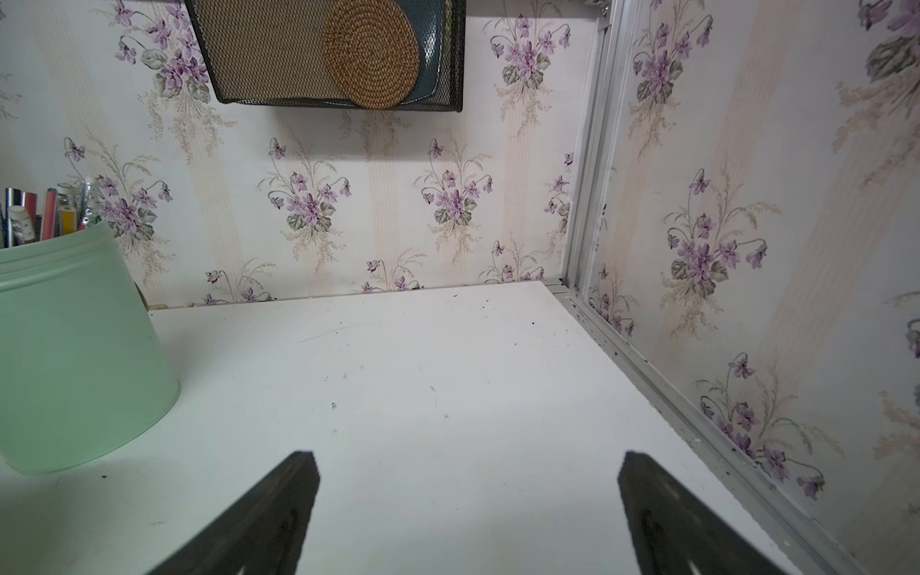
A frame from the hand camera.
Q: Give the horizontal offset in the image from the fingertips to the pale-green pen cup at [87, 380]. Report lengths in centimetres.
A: Left: 27.2 centimetres.
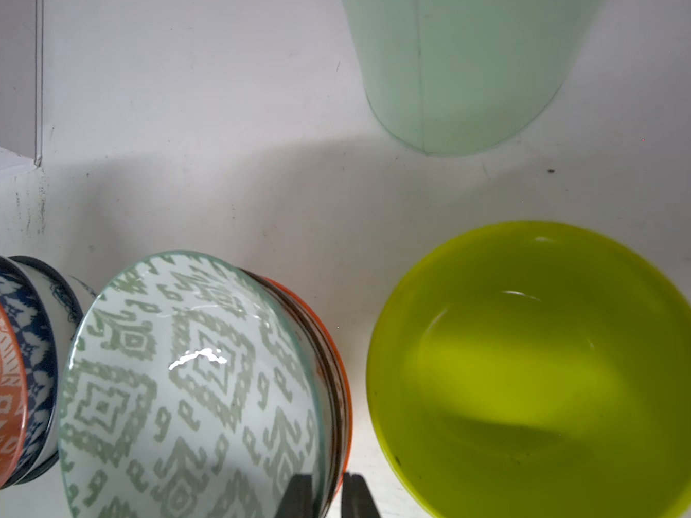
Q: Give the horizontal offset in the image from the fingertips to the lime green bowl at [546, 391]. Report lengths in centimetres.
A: Right: 10.1 centimetres.
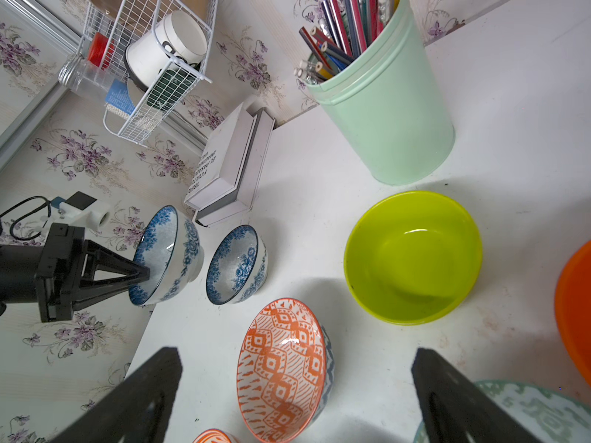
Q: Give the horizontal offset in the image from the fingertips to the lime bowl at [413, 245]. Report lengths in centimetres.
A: Right: 11.9 centimetres.
